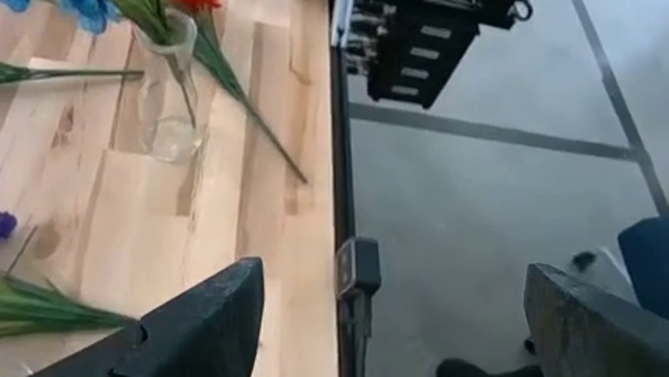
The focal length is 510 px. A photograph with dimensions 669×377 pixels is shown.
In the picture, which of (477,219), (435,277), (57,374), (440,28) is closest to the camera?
(57,374)

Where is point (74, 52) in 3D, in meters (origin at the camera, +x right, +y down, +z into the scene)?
(-0.272, -0.142, 0.543)

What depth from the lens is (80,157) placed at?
18.99 inches

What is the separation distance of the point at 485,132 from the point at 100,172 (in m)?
1.627

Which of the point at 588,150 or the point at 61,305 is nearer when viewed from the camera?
the point at 61,305

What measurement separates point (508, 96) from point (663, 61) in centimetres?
110.4

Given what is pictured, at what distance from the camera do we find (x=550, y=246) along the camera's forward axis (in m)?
1.672

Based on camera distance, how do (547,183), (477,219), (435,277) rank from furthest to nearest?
(547,183) → (477,219) → (435,277)

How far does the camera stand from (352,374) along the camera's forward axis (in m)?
0.435

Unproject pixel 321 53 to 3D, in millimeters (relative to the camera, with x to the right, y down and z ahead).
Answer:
(-16, -168, 638)

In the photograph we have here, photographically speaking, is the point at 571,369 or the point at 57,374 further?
the point at 571,369

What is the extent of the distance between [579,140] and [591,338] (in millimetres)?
2153

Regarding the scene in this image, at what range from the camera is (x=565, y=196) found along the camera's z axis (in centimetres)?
181.4

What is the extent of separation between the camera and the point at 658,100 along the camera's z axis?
7.555 feet

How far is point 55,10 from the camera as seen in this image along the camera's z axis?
56.6 cm

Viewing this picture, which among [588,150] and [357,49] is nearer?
[357,49]

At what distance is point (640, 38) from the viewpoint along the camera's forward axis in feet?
8.396

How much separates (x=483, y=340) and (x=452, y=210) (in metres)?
0.429

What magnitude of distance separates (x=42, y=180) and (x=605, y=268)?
1667 millimetres

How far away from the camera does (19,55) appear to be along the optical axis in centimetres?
52.4

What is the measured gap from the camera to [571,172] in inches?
74.37

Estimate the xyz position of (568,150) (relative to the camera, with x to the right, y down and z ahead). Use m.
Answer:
(0.921, -0.147, 1.950)

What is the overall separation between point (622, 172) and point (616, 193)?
0.128 metres
